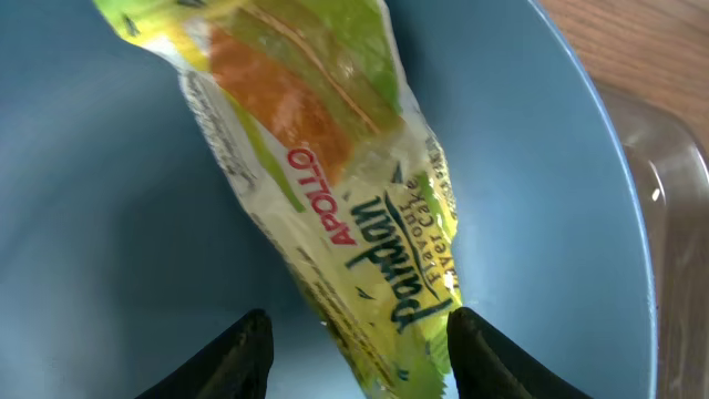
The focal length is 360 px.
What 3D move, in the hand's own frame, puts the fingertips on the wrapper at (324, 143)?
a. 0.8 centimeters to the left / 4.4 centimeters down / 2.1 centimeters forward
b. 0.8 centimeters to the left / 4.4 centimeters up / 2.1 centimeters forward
b.

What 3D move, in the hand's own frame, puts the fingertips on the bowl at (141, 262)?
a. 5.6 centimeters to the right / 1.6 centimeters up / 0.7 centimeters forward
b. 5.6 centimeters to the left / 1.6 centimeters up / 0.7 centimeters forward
b.

